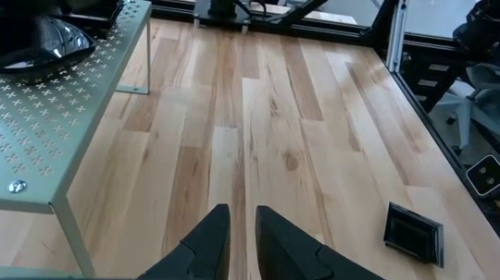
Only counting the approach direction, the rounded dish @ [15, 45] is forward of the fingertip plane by 6.5 inches.
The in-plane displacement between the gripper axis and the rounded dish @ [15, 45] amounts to 7.0 inches to the left and 2.7 inches up.
